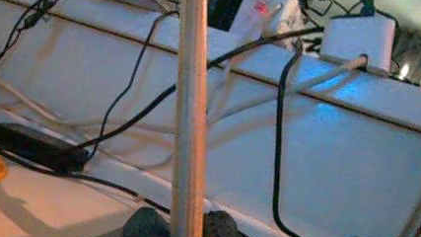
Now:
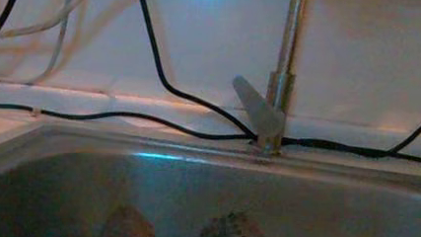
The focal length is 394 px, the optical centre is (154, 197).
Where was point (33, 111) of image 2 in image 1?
[137, 196]
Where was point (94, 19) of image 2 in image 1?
[221, 132]
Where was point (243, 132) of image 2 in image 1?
out of view
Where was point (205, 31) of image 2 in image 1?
[329, 174]
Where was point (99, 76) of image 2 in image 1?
[209, 183]
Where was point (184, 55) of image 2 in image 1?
[301, 191]
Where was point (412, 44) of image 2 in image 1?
out of view
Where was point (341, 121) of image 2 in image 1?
out of view
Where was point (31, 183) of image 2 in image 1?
out of view
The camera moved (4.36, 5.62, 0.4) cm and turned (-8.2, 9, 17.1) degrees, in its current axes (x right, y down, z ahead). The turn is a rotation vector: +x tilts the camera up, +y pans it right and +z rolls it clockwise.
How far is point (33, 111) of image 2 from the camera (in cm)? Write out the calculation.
In image 1: (137, 196)
Lens distortion: small
Corrected for the turn = (137, 196) rotated by (8.2, -9, -17.1) degrees = (66, 154)
Shift in y = 154 − 111 = 43 px
Pixels from centre = 154 − 197 = -43 px
Depth = (focal length × move down − pixels from centre × move ahead) / shift = (394 × 5.62 − (-43) × 0.4) / 43 = (2214.28 − (-17.2)) / 43 = 2231.48 / 43 = 51.9 cm
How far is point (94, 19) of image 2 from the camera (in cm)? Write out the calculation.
In image 1: (221, 132)
Lens distortion: small
Corrected for the turn = (221, 132) rotated by (8.2, -9, -17.1) degrees = (129, 66)
Shift in y = 66 − 19 = 47 px
Pixels from centre = 66 − 197 = -131 px
Depth = (focal length × move down − pixels from centre × move ahead) / shift = (394 × 5.62 − (-131) × 0.4) / 47 = (2214.28 − (-52.4)) / 47 = 2266.68 / 47 = 48.2 cm
